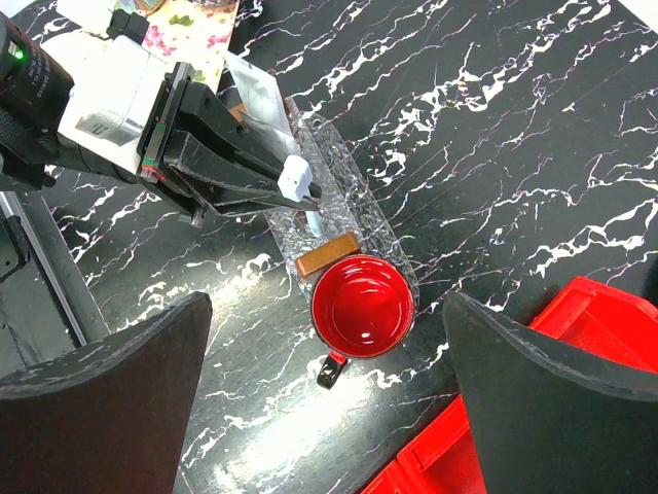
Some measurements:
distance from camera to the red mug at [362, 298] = 374 mm
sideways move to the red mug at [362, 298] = right: 29 mm
